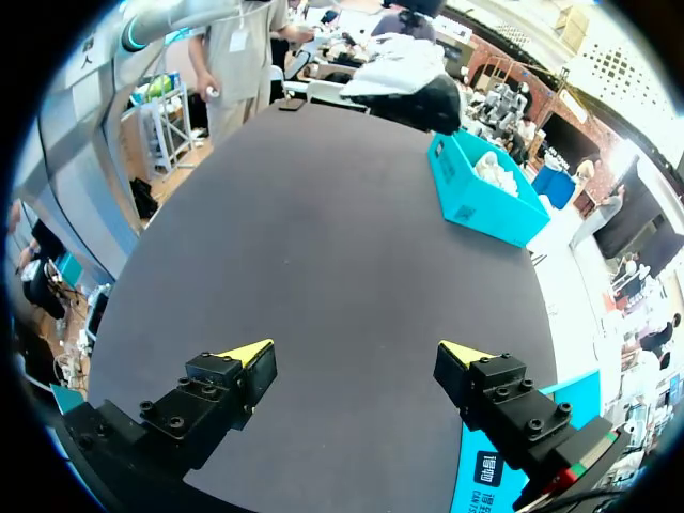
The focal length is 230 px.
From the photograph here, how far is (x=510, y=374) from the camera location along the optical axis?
61mm

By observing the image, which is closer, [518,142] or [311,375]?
[311,375]

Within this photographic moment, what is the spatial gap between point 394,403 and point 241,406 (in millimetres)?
262

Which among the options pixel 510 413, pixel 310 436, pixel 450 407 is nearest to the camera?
pixel 510 413

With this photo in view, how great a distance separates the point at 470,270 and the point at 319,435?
0.416 metres

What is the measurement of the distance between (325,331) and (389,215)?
281mm

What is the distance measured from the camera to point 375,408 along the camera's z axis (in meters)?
0.259

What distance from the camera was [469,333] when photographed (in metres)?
0.354

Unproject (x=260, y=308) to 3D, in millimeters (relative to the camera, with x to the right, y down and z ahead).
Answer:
(-140, 66, 300)

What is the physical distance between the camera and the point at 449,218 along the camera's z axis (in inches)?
19.94

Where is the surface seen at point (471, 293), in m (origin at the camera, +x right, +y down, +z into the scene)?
(0.229, 0.061, 0.405)

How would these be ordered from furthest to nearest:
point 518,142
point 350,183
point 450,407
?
point 518,142, point 350,183, point 450,407

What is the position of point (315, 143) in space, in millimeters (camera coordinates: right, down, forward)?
(-118, -343, 577)

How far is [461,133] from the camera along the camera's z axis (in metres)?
0.625

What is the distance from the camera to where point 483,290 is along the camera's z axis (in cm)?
41.8

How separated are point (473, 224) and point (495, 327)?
10.29 inches

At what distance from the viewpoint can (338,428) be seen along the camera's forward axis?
0.234 metres

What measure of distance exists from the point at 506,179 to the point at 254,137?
2.539ft

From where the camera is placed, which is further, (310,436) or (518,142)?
(518,142)

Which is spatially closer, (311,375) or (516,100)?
(311,375)

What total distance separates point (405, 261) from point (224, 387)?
0.376 metres

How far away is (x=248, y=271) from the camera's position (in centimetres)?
32.6

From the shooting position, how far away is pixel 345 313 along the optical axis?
0.329 meters
